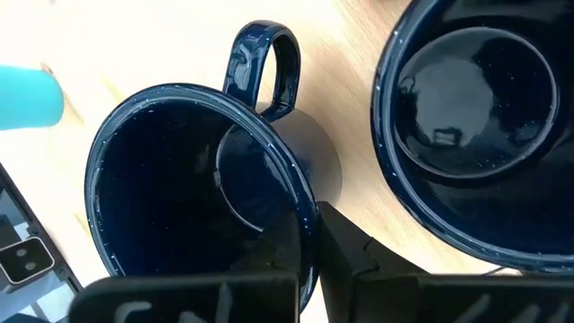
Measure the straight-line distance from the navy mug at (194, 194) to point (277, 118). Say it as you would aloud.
six centimetres

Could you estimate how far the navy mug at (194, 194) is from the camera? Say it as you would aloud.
fifteen centimetres

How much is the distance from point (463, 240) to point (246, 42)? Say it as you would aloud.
ten centimetres

